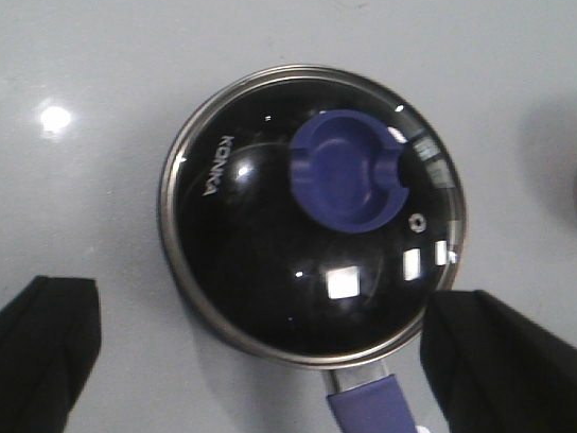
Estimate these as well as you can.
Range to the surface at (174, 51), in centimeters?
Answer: About 40.0 centimeters.
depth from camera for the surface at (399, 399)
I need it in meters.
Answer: About 0.272 meters.
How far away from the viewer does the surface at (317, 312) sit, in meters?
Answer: About 0.267 meters.
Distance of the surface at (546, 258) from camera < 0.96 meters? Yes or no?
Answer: Yes.
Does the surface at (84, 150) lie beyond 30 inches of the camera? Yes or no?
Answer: No.
